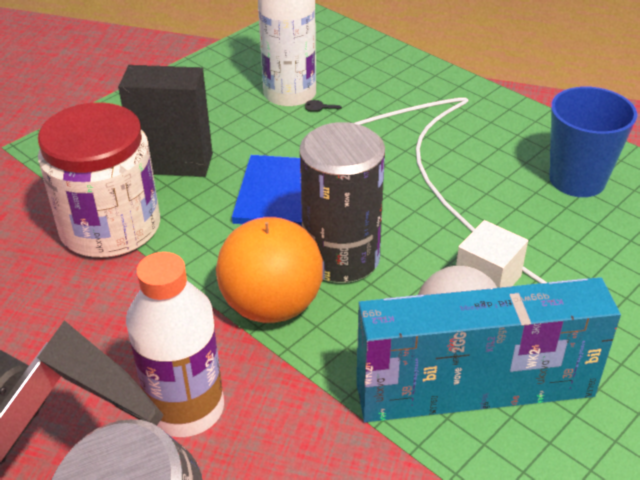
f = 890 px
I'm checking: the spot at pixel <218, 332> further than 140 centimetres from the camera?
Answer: No
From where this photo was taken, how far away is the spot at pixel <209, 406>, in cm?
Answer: 62.7
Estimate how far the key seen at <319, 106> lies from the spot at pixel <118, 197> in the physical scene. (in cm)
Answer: 28.5
